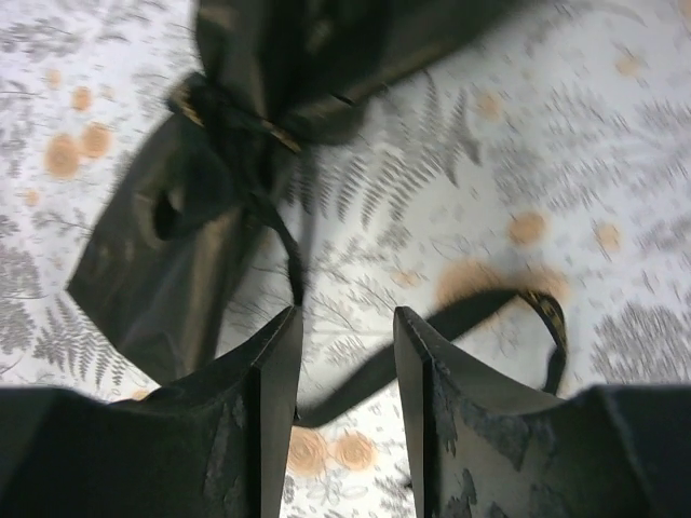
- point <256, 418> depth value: 8.3 cm
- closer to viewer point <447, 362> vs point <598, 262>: point <447, 362>
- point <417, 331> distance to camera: 11.5 cm
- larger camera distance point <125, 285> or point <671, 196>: point <125, 285>
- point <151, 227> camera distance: 27.1 cm
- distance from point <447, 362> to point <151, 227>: 23.7 cm
